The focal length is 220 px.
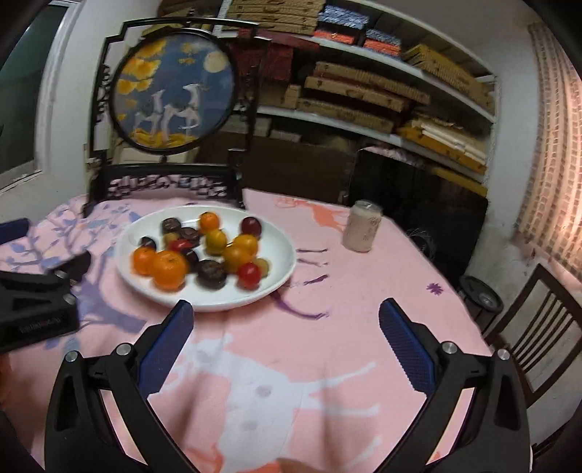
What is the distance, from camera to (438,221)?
1.13 metres

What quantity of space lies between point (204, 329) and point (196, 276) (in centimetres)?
7.0

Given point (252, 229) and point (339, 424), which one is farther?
point (252, 229)

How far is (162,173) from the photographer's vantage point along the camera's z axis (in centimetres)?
44.3

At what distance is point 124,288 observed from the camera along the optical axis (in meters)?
0.22

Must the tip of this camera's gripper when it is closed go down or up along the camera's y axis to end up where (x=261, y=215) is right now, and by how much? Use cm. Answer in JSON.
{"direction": "up", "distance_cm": 8.7}

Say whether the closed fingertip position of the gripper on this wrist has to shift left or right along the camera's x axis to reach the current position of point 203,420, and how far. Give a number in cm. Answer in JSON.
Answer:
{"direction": "left", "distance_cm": 6.6}

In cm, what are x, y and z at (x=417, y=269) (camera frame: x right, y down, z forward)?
(25.9, 6.5, 39.3)

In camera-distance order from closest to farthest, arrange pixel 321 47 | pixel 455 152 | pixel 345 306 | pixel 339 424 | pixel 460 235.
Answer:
pixel 339 424, pixel 345 306, pixel 321 47, pixel 455 152, pixel 460 235

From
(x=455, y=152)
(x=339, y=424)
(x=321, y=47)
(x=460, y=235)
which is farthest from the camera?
(x=460, y=235)

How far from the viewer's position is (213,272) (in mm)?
249

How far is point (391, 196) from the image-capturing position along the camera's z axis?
109.6cm

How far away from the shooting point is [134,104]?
0.34 m

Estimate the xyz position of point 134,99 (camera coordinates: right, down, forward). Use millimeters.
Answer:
(-335, -301, 330)

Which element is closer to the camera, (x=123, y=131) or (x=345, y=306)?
(x=345, y=306)

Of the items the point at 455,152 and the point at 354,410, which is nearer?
the point at 354,410

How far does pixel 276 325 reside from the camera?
232 mm

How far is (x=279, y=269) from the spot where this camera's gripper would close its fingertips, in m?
0.17

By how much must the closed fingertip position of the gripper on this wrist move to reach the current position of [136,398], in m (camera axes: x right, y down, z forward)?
(-0.044, 0.010, -0.089)

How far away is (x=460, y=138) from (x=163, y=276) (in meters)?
1.57

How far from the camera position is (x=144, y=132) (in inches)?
15.00

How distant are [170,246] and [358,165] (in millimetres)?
1010

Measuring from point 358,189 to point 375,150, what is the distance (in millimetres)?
278

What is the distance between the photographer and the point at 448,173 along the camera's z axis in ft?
3.44

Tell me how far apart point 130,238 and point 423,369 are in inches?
13.97

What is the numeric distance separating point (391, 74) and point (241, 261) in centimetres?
143.3

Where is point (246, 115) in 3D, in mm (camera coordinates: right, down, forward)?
(-96, -279, 454)
